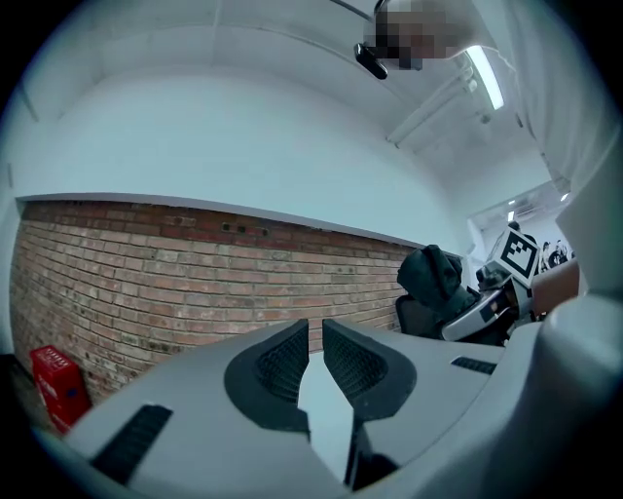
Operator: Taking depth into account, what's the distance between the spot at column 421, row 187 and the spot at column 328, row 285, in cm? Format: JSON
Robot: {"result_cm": 179.5}
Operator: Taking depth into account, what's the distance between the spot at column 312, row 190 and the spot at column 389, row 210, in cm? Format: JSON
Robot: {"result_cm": 66.2}
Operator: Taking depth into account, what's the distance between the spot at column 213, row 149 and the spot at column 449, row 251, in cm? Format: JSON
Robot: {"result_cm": 249.5}
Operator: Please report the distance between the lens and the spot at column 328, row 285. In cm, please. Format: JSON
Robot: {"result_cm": 80.3}
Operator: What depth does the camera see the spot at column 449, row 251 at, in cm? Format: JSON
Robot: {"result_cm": 150.0}
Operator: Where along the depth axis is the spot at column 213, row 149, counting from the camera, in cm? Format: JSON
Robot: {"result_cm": 56.1}
